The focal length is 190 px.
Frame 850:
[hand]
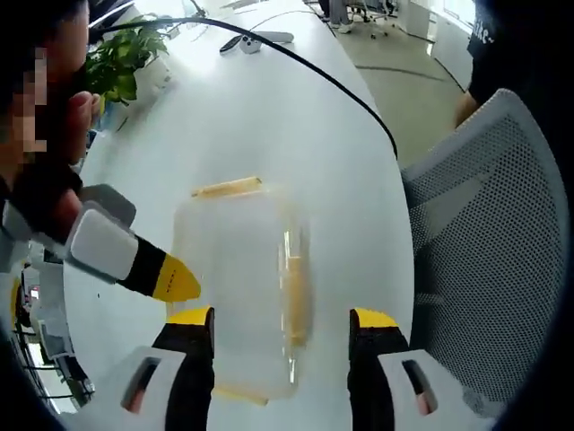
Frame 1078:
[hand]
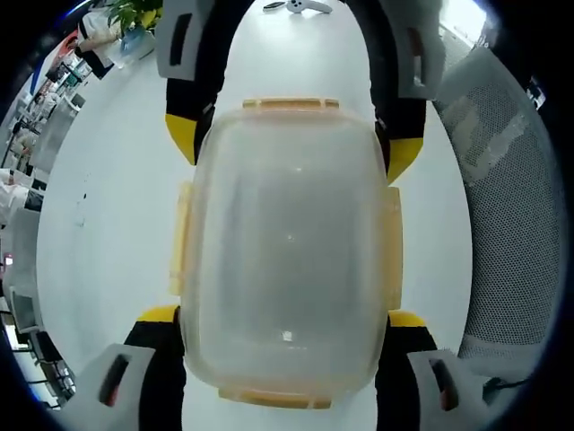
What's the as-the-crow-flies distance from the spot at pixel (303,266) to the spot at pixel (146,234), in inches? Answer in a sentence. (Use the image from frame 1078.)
The spot at pixel (303,266) and the spot at pixel (146,234) are 7.1 inches apart.

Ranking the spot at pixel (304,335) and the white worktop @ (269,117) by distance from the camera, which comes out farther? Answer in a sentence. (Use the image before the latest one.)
Between the spot at pixel (304,335) and the white worktop @ (269,117), the object deeper in the scene is the white worktop @ (269,117).

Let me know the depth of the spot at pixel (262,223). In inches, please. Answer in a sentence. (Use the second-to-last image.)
The distance from the camera to the spot at pixel (262,223) comes out to 8.3 inches.

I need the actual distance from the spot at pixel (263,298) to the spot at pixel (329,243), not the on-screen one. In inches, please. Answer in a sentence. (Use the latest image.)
From the spot at pixel (263,298) to the spot at pixel (329,243) it is 1.7 inches.

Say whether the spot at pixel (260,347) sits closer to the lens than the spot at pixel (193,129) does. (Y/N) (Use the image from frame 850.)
Y

